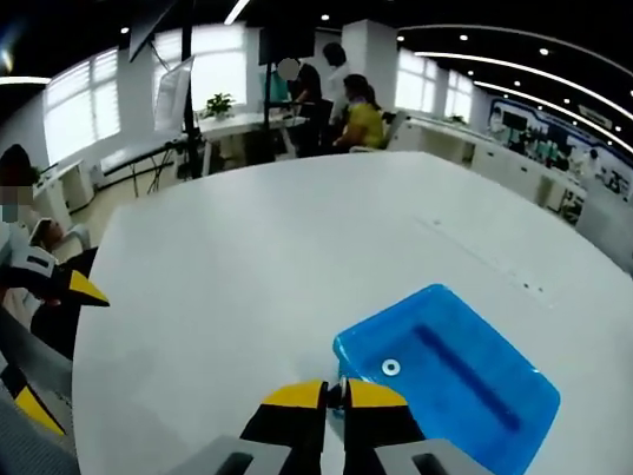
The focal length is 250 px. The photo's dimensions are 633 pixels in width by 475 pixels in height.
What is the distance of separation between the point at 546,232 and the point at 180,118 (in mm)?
1017

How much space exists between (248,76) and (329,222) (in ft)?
13.857

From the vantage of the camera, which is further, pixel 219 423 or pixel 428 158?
pixel 428 158

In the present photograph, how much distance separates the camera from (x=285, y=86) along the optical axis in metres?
1.531

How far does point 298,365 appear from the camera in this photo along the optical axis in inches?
7.69

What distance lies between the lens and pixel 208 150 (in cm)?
180.2

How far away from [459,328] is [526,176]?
233.5 centimetres

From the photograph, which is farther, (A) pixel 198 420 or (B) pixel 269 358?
(B) pixel 269 358

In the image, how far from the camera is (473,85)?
4171 mm

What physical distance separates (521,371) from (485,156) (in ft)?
8.309

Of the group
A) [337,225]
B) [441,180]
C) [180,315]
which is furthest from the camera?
[441,180]

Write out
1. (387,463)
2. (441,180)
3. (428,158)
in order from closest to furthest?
(387,463) → (441,180) → (428,158)

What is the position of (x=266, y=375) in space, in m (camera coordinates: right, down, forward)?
(-0.044, 0.116, 0.186)

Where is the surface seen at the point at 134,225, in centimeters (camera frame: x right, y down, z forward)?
(-36.5, -3.2, 40.5)

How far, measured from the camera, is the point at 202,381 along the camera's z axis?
0.570ft

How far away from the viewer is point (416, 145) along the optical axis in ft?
8.803

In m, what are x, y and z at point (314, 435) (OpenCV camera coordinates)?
(-0.002, 0.058, 0.057)

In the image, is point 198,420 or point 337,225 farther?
point 337,225

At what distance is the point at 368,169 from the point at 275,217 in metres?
0.373

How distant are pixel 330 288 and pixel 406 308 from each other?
10.5 centimetres

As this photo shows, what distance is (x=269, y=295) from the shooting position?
26.7 cm

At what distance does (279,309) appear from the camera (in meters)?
0.250

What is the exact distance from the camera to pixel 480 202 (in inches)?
21.25
